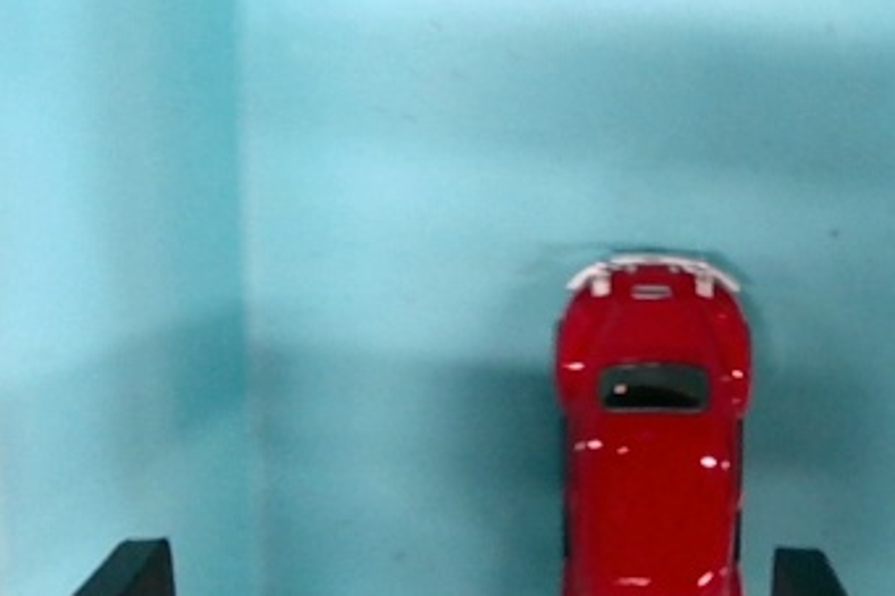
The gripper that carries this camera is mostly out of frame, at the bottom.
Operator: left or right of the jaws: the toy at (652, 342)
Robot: right
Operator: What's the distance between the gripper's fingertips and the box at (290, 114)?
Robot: 128 millimetres
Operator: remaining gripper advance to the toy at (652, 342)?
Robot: 64 millimetres
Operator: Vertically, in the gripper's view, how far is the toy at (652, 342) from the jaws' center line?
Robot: 22 millimetres up
